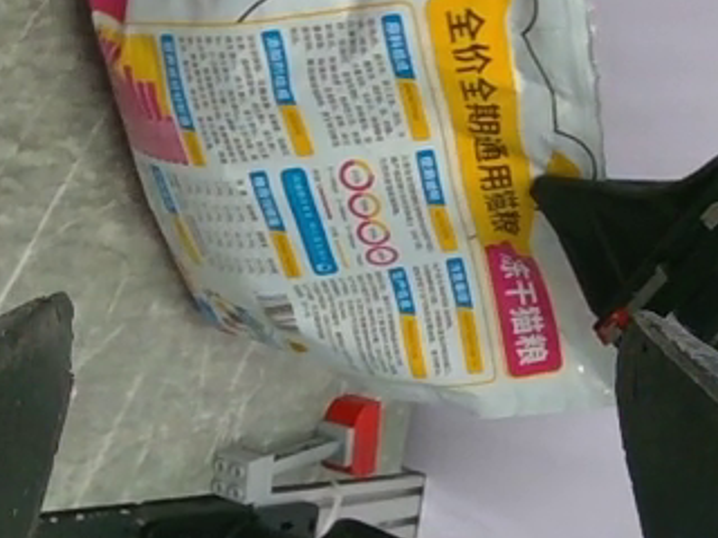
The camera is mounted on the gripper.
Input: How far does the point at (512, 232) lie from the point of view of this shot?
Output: 49.5 centimetres
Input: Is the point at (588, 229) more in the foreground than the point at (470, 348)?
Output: yes
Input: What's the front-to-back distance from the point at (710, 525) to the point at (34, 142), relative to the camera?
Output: 44.5 centimetres
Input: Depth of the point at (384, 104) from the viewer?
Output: 48.0 centimetres
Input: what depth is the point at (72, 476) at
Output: 61.4 centimetres
